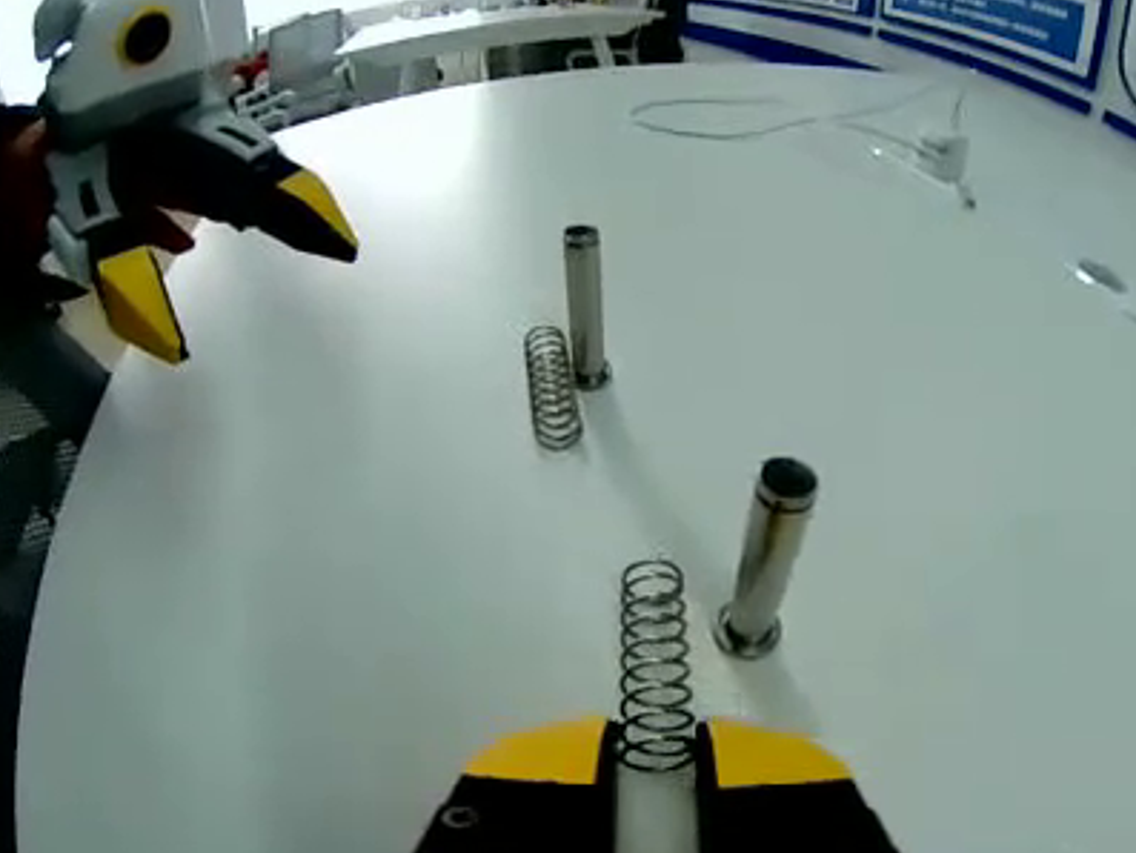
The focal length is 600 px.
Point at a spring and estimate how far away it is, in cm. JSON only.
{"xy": [650, 654], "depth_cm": 14.2}
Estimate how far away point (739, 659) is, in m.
0.141
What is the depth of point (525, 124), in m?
0.490
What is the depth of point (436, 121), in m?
0.522
